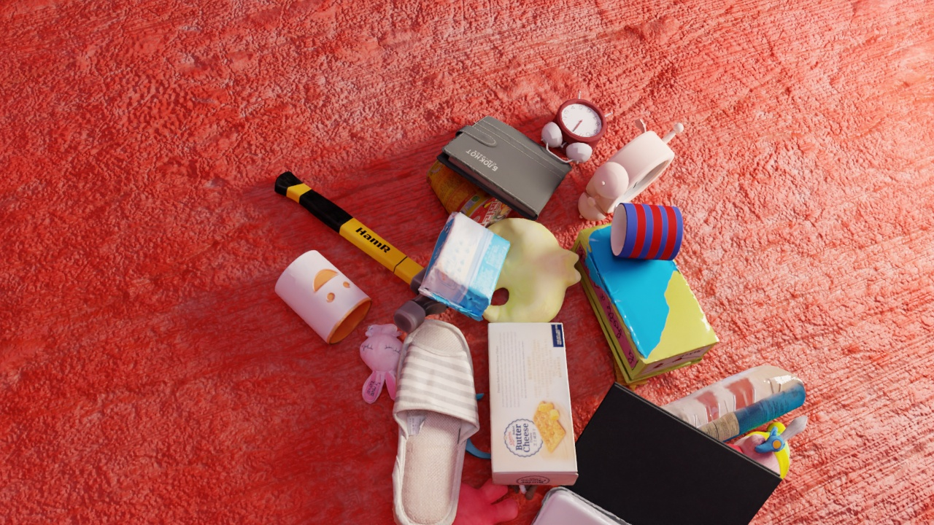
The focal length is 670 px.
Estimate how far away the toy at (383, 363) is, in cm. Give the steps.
Edges: (372, 324), (375, 401)
Actual size ≈ 10.3 cm
Size in the image = √((375 - 372)² + (401 - 324)²) = 77 px
Depth = focal length · actual size / size in the image = 670 · 10.3 / 77 = 89.6 cm
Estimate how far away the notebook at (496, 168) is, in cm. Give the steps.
Edges: (457, 131), (552, 193)
Actual size ≈ 16.6 cm
Size in the image = √((552 - 457)² + (193 - 131)²) = 113 px
Depth = focal length · actual size / size in the image = 670 · 16.6 / 113 = 98.4 cm
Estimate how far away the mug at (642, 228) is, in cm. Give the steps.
Edges: (610, 231), (683, 231)
Actual size ≈ 10.0 cm
Size in the image = 683 - 610 = 73 px
Depth = focal length · actual size / size in the image = 670 · 10.0 / 73 = 91.8 cm
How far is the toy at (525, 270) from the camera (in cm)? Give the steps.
Edges: (531, 220), (531, 322)
Actual size ≈ 14.6 cm
Size in the image = 322 - 220 = 102 px
Depth = focal length · actual size / size in the image = 670 · 14.6 / 102 = 95.9 cm
